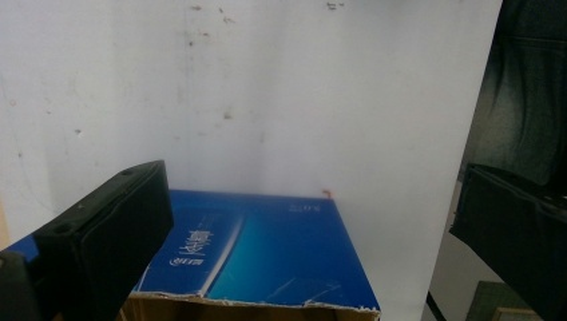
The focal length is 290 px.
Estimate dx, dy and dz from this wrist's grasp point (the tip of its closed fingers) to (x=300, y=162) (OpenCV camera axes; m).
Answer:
(0.008, -0.006, 0.200)

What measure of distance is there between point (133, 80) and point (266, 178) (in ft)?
0.544

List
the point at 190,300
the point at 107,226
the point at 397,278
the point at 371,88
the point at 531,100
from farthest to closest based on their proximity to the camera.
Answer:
1. the point at 531,100
2. the point at 397,278
3. the point at 371,88
4. the point at 190,300
5. the point at 107,226

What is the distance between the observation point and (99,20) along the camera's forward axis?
26.7cm

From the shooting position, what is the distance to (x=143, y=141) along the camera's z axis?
0.301 m

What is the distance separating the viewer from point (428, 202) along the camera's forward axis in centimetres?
33.3

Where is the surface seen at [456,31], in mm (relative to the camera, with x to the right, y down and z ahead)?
(168, -126, 280)

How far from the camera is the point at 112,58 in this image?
0.909ft

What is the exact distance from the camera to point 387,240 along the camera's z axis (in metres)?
0.345

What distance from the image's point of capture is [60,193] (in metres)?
0.315

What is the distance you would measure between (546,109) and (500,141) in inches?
2.71

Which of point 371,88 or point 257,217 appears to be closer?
point 257,217

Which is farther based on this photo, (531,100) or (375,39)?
(531,100)

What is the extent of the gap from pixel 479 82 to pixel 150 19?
1.081 ft

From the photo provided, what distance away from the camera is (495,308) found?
4.050ft

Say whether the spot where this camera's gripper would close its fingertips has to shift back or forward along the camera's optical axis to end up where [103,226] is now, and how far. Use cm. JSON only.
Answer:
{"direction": "back", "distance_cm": 5.3}

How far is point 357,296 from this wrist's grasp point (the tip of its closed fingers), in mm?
108

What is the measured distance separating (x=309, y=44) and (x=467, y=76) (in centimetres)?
16.5

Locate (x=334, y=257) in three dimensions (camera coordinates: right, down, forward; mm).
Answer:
(38, 73, 218)

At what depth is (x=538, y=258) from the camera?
2.63 inches

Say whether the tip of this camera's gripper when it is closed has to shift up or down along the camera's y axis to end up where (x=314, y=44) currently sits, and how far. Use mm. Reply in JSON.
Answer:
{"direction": "up", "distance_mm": 119}

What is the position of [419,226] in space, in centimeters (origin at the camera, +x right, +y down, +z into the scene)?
(16.0, 7.8, 34.1)

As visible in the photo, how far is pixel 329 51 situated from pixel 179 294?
24.1 centimetres

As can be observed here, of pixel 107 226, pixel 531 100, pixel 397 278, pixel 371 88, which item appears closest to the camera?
pixel 107 226

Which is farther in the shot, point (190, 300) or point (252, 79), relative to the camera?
point (252, 79)

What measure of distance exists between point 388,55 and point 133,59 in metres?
0.248

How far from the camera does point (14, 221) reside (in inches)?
12.71
